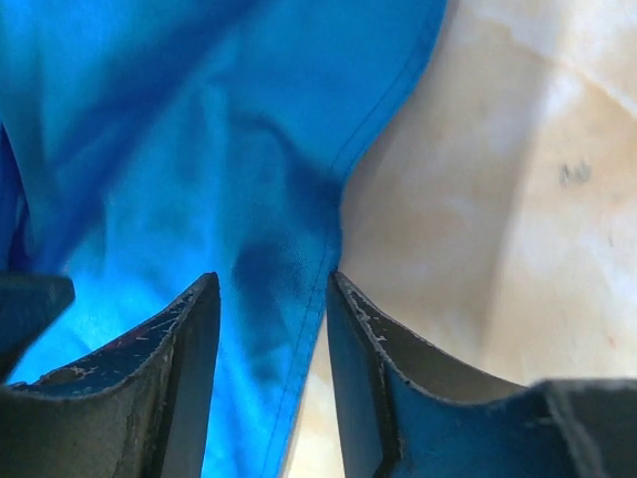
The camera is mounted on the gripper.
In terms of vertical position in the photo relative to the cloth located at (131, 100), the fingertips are further down.
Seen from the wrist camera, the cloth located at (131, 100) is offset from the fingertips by 51 mm left.
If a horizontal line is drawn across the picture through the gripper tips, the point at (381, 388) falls below it.
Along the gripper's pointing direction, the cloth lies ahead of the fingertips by 60 mm.
